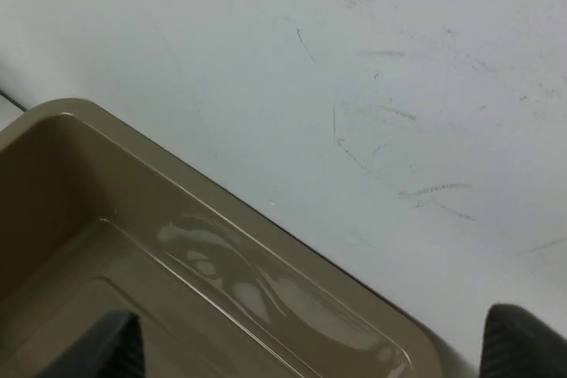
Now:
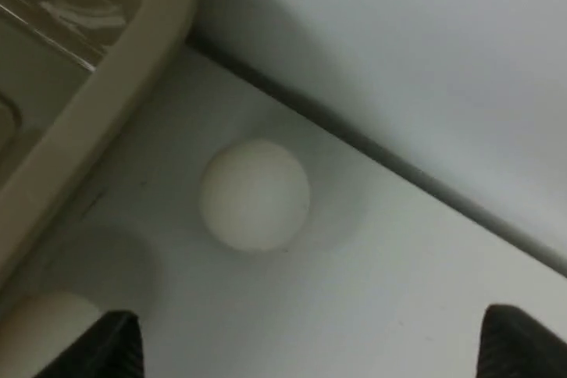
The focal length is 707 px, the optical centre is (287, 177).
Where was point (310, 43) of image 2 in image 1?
out of view
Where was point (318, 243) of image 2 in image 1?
out of view
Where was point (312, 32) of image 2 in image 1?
out of view
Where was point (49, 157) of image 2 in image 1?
out of view
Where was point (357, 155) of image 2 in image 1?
out of view
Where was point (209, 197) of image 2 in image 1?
out of view
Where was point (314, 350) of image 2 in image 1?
out of view
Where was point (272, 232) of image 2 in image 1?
out of view
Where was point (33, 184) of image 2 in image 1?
out of view
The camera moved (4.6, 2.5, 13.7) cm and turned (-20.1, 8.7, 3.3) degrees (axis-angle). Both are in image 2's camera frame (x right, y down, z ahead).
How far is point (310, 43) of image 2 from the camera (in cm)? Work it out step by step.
Match in image 1: out of view, so can't triangulate
Depth by eye ≈ 23.3 cm
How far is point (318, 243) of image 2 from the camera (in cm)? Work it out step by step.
Match in image 1: out of view, so can't triangulate
Depth by eye ≈ 27.1 cm
